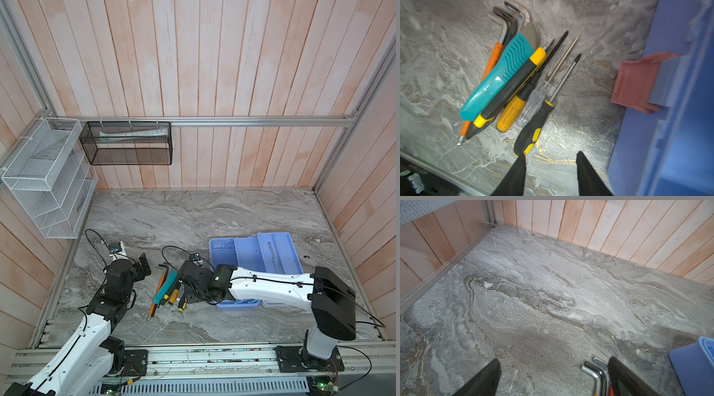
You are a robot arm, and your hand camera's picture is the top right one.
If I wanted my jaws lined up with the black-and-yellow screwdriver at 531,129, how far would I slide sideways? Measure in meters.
0.023 m to the left to line up with the black-and-yellow screwdriver at 531,129.
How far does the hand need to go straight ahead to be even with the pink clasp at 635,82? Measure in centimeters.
About 4.4 cm.
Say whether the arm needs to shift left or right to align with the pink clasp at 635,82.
Confirmed: right.
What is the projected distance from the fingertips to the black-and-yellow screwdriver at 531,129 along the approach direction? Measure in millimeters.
Close to 52 mm.
